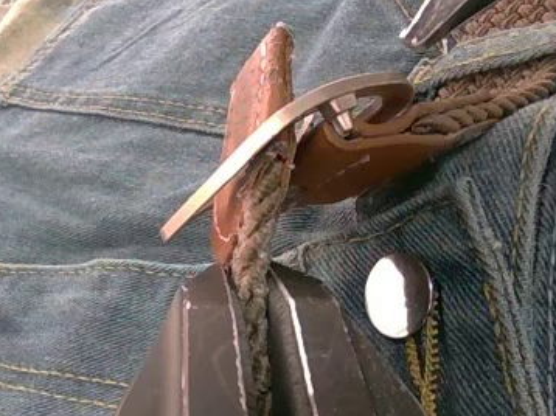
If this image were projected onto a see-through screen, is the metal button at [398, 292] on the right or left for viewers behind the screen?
Left

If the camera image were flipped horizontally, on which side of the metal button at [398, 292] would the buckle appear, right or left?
Right

